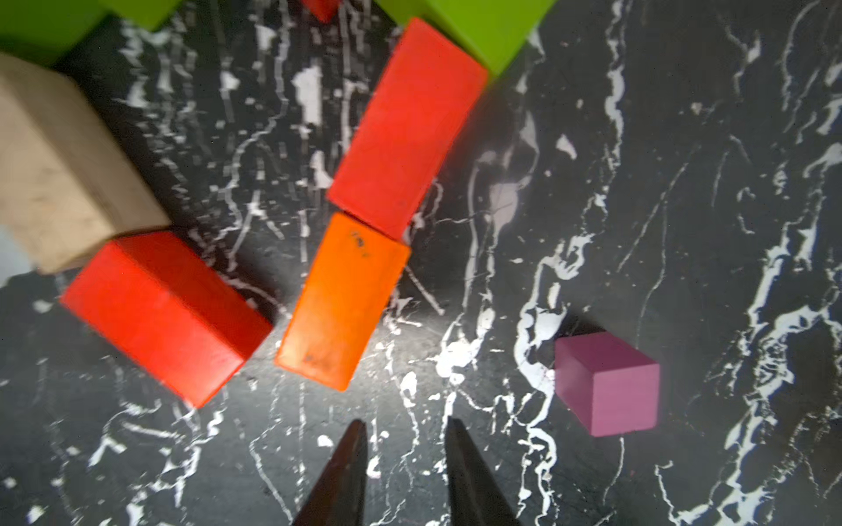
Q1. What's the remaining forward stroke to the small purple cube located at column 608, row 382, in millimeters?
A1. 29 millimeters

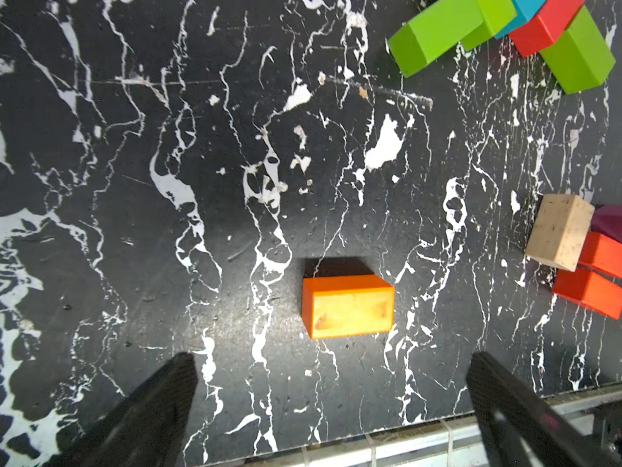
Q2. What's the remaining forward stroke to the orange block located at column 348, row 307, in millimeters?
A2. 74 millimeters

